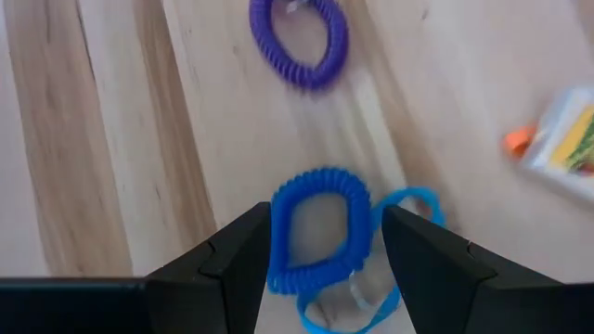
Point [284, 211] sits 133 millimeters from the camera.
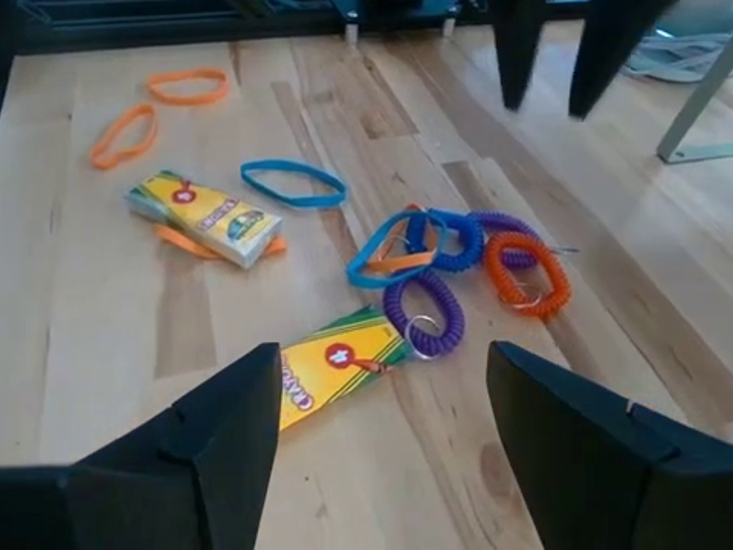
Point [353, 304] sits 285 millimeters from the camera.
